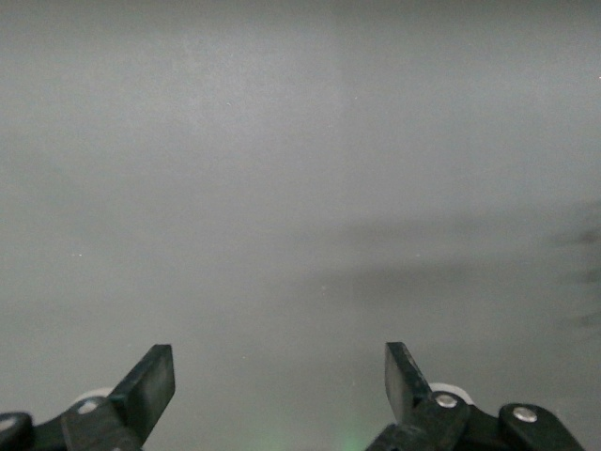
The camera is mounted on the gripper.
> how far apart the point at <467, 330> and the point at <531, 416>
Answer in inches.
~22.3 inches
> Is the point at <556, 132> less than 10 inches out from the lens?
no
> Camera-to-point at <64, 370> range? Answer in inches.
~24.6 inches
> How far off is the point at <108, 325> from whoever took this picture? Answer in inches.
~23.9 inches
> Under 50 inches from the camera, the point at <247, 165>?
yes
